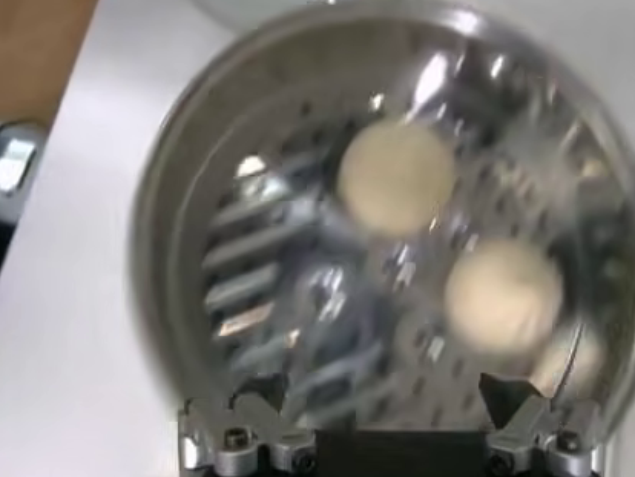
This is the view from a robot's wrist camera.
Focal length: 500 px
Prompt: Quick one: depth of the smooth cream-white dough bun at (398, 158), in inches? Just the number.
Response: 12.2

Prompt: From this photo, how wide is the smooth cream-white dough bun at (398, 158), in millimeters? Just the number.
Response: 74

